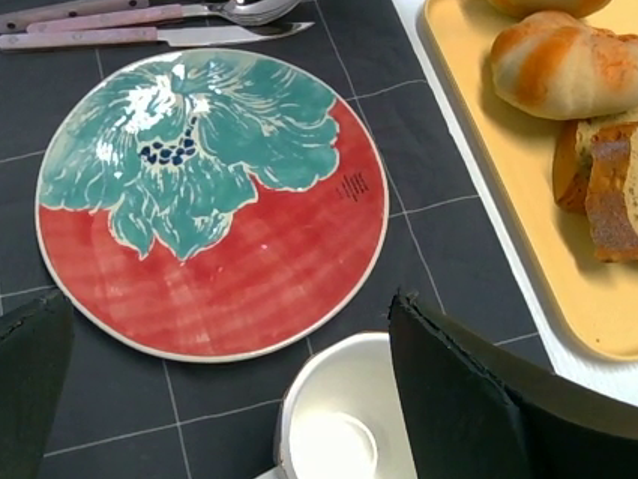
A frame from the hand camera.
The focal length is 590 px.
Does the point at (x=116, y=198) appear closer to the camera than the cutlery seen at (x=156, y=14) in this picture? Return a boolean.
true
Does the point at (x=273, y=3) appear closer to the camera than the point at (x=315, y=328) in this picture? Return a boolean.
false
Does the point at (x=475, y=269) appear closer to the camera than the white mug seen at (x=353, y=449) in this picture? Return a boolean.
false
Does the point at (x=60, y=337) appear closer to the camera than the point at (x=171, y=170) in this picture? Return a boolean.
true
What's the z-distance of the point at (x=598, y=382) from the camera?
372 millimeters
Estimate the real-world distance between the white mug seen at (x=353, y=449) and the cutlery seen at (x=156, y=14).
333 millimeters
